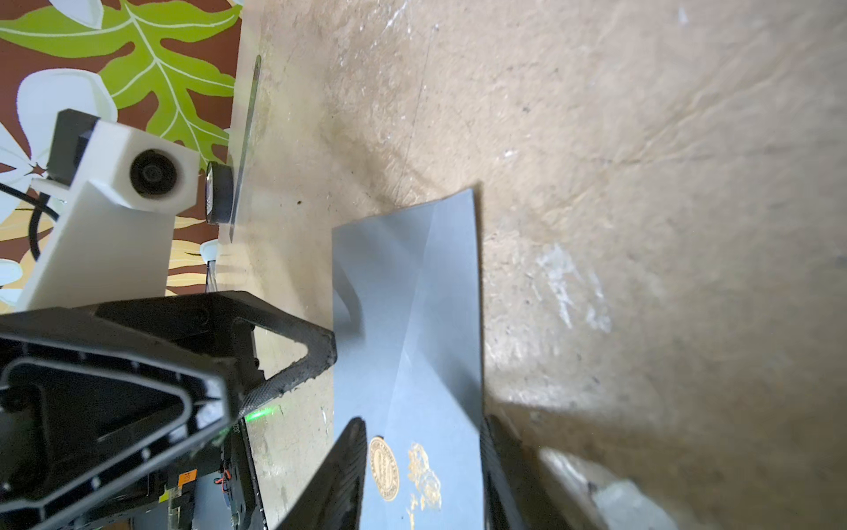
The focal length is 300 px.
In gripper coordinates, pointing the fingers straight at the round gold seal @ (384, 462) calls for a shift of 1.9 centimeters left and 5.5 centimeters down.
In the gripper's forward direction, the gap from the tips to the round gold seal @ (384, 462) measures 2.5 centimeters.
